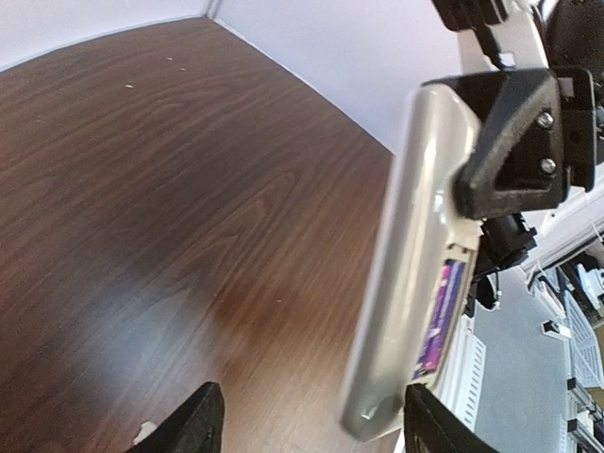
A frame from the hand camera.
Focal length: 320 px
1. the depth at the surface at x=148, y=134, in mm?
340
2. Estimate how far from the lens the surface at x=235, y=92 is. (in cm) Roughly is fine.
47
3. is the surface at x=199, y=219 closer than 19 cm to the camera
no
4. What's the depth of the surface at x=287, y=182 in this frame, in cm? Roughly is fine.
41
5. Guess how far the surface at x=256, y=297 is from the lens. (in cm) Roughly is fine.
30
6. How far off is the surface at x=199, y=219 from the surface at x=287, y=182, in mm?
138
